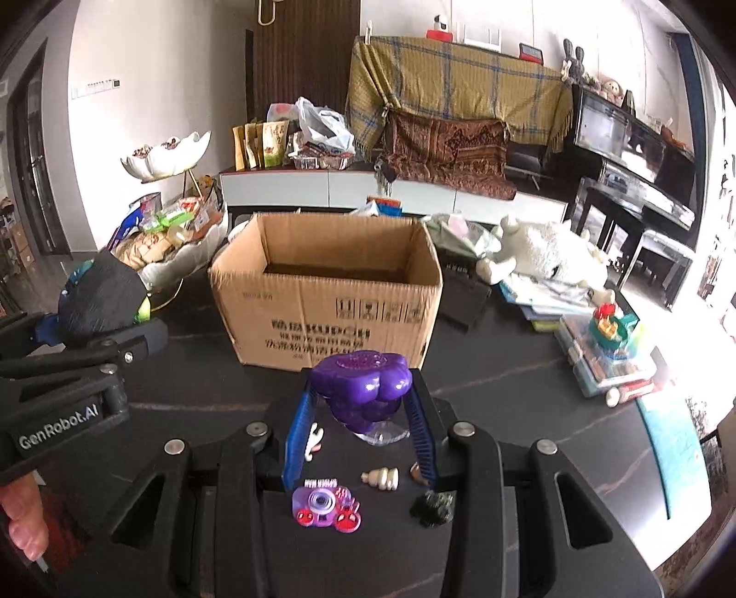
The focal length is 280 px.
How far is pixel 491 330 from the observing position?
0.417 meters

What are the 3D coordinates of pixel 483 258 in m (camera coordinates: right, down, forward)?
(0.211, -0.070, 0.450)

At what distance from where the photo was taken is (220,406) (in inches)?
11.91

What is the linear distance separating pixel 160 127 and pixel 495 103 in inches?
105.92

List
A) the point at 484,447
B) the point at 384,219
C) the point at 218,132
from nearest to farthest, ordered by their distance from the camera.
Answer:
the point at 484,447, the point at 384,219, the point at 218,132

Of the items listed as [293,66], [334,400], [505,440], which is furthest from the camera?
[293,66]

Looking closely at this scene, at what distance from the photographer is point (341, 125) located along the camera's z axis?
1.299m

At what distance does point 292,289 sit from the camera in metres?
0.262

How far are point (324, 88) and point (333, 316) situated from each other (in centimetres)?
167.7

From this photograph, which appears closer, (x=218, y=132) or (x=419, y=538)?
(x=419, y=538)

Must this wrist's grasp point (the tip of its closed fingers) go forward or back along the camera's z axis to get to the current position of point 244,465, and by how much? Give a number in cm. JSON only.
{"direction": "back", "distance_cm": 7.3}

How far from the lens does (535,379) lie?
0.336 m

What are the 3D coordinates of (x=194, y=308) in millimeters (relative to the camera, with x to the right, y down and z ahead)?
(-297, 17, 444)

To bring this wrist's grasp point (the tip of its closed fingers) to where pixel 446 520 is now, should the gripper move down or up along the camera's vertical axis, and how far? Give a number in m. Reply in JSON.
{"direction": "down", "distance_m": 0.164}

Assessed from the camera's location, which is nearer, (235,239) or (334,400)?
(334,400)

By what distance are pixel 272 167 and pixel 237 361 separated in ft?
4.457

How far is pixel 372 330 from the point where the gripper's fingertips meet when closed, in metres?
0.154

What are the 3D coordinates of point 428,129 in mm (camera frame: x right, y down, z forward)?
(362, -914, 1288)

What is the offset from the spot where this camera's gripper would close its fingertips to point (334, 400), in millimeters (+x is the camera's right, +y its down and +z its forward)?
(-11, 1, -30)

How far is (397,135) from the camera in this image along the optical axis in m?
1.338

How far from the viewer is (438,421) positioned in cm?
7.8

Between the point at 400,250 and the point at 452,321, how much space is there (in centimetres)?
14.8

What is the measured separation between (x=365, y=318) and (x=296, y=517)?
206 millimetres

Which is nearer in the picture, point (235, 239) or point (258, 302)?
point (258, 302)

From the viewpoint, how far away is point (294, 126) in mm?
1379

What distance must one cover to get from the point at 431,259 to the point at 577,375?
305mm

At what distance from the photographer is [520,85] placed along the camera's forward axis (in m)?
1.011
